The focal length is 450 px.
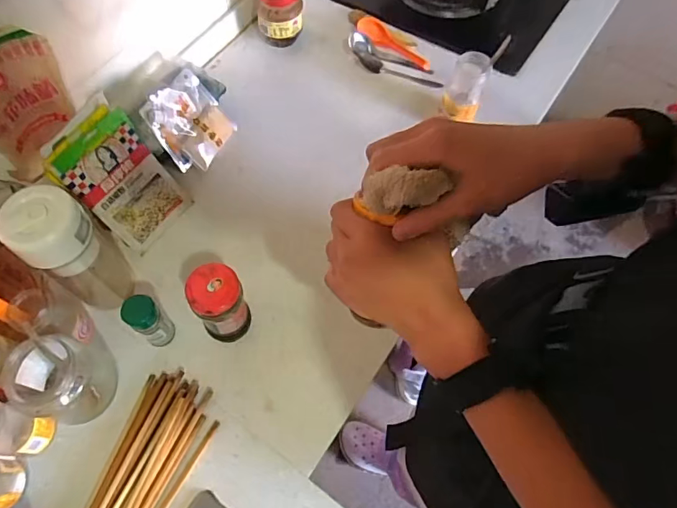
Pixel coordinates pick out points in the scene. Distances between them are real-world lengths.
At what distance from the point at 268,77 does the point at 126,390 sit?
627 millimetres

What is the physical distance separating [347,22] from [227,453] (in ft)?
2.824

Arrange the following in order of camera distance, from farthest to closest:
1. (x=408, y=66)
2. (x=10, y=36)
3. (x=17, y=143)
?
1. (x=408, y=66)
2. (x=17, y=143)
3. (x=10, y=36)

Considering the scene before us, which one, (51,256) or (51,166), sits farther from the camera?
(51,166)

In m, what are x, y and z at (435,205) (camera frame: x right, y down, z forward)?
(0.069, -0.035, 0.336)

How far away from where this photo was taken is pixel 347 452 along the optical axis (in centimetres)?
127.3

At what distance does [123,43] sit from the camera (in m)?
0.720

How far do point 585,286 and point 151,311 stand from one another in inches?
18.22

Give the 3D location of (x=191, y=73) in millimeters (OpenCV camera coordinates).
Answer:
(-247, -302, 740)

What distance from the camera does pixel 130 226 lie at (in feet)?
2.205

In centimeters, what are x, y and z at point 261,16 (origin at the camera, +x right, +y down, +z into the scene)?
(-15.2, -46.3, 87.6)

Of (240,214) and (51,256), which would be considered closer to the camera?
(51,256)

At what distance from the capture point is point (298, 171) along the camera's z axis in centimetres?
80.8

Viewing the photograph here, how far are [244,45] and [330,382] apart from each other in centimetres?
68.9

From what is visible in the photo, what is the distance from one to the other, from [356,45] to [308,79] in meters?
0.113

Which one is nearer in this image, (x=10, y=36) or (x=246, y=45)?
(x=10, y=36)

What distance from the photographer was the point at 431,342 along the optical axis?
13.48 inches

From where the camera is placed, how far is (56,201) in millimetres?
490

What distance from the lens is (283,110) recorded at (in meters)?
0.856

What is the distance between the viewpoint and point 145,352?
0.611 metres

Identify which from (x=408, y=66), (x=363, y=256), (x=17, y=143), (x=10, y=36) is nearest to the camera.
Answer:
(x=363, y=256)

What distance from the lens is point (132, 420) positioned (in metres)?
0.580

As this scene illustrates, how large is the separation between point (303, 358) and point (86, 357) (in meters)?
0.297
